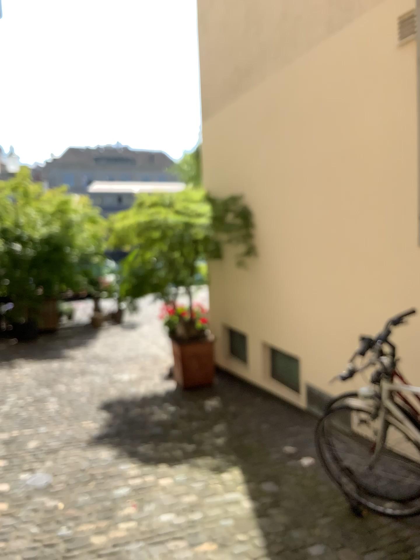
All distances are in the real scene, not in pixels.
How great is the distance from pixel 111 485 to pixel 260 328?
236 centimetres

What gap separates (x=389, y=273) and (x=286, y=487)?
4.97ft

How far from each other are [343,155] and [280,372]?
85.3 inches

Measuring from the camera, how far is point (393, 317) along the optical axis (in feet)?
10.1

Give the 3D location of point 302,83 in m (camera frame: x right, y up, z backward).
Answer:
(0.75, 1.60, -3.91)

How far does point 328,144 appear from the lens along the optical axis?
3.63m

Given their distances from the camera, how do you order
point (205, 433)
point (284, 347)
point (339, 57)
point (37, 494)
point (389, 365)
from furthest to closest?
point (284, 347)
point (205, 433)
point (339, 57)
point (37, 494)
point (389, 365)

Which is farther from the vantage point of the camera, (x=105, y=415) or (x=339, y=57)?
(x=105, y=415)

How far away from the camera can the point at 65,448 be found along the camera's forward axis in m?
3.81

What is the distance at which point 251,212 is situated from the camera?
490cm

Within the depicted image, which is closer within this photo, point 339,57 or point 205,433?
point 339,57

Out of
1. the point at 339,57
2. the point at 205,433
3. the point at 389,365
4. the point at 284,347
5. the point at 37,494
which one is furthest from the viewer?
the point at 284,347

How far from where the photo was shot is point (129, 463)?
11.3 ft

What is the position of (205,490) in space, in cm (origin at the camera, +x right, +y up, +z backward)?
(-3, -133, -301)

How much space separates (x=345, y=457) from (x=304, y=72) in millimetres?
2957

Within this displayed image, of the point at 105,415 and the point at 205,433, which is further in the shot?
the point at 105,415

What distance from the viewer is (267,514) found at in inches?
106

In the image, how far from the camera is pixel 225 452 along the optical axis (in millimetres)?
3590

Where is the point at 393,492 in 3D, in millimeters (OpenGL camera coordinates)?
(935, -1093, -2441)

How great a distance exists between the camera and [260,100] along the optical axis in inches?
181

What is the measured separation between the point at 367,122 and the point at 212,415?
9.39ft

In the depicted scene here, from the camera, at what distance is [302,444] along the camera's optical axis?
3.66m

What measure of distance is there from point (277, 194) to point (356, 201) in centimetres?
114
